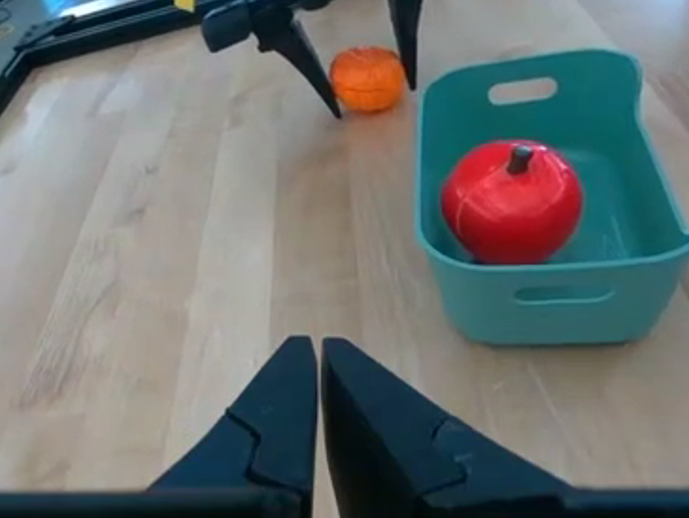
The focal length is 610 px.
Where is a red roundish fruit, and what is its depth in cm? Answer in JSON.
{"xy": [514, 201], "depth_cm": 25.0}
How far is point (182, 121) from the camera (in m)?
0.48
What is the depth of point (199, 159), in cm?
43.9
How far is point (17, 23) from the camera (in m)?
3.30
